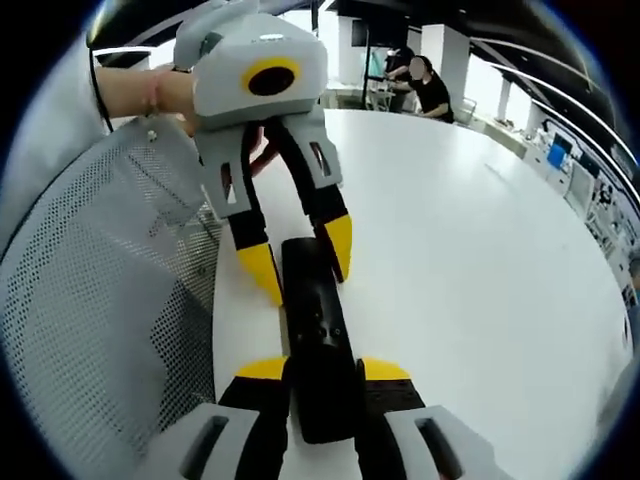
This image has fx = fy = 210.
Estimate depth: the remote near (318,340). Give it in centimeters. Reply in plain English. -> The depth of the remote near (318,340) is 10.9 centimeters.
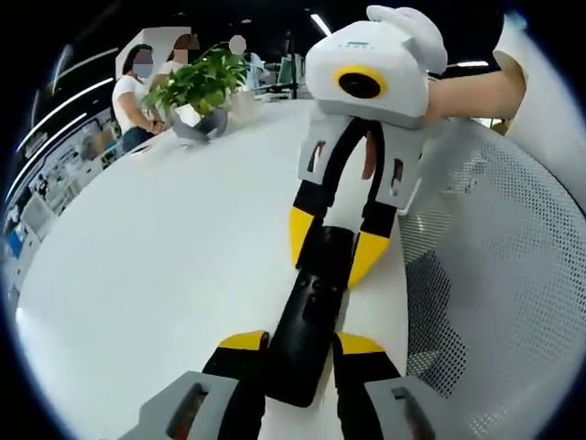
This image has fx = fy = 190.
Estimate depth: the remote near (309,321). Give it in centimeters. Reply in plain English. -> The depth of the remote near (309,321) is 11.6 centimeters.
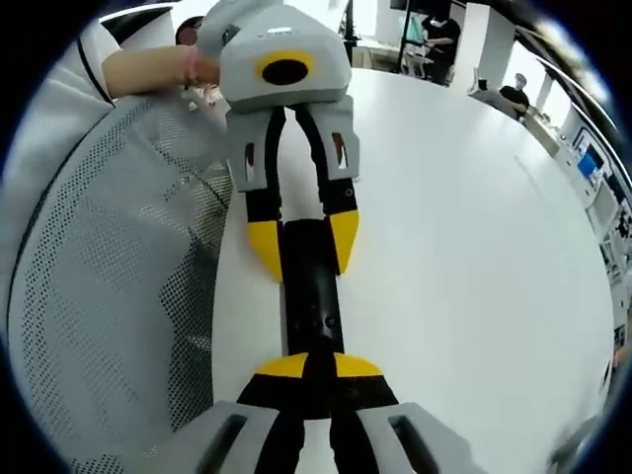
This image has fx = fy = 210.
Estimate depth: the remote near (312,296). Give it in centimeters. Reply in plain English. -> The depth of the remote near (312,296) is 13.9 centimeters.
